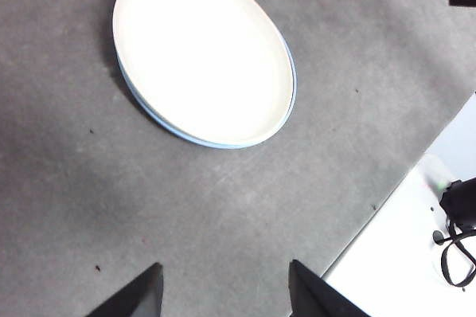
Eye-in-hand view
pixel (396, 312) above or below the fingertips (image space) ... below
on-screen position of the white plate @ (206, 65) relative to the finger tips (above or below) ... above
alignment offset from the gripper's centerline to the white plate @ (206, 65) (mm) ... 24 left and 55 up
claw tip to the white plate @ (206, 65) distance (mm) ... 322
